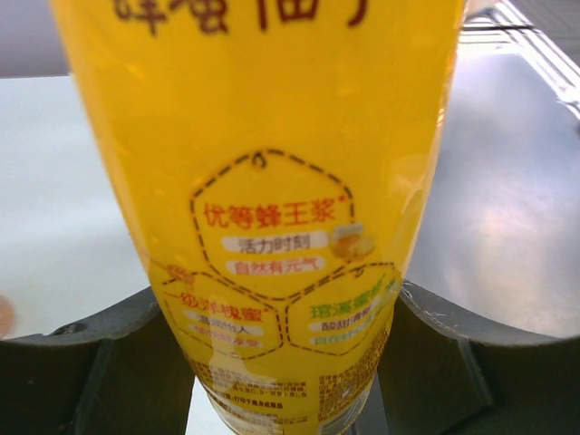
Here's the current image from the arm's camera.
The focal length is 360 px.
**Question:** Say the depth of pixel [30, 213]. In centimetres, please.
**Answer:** Maybe 44.0 centimetres.

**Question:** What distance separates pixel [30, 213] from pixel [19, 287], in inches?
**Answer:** roughly 4.2 inches

